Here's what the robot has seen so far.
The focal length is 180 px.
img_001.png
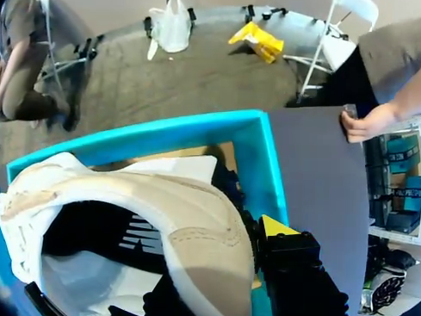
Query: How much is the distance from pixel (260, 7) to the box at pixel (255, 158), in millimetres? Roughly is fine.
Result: 1634 mm
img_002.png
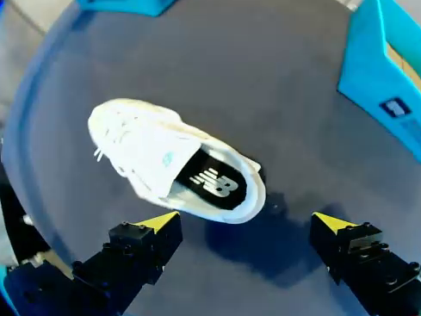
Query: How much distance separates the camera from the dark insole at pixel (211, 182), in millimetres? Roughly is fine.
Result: 240 mm
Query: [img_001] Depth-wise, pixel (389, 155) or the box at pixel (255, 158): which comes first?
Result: The box at pixel (255, 158)
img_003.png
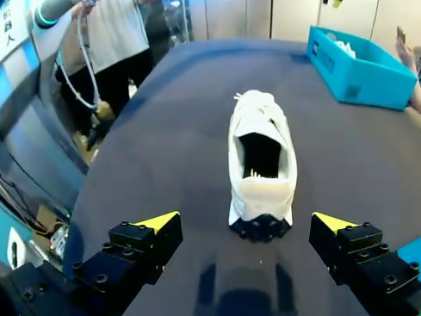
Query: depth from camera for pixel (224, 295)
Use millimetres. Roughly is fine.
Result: 198 mm
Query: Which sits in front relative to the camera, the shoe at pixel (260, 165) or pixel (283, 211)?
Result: Pixel (283, 211)
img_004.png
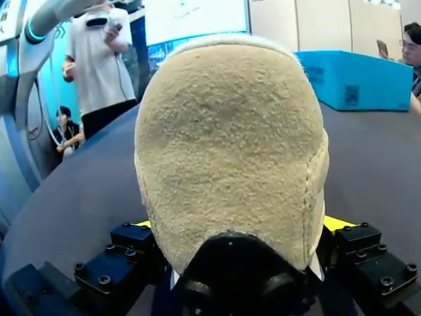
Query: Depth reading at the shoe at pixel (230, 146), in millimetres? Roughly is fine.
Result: 54 mm
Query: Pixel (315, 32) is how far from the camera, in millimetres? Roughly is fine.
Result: 1543 mm
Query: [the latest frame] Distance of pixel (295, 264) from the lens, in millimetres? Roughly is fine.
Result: 55 mm
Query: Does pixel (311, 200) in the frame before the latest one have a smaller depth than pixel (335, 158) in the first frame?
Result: Yes
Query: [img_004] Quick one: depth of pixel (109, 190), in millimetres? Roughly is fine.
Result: 207 mm
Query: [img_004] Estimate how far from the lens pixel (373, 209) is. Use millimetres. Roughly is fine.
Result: 106 mm
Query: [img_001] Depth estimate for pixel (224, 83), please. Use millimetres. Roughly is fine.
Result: 1102 mm
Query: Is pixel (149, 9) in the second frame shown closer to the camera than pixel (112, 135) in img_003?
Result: Yes
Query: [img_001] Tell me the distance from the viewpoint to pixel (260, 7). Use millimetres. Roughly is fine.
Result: 1127 mm
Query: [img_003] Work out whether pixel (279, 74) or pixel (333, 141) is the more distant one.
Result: Pixel (279, 74)
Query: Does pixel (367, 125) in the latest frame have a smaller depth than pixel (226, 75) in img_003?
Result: Yes
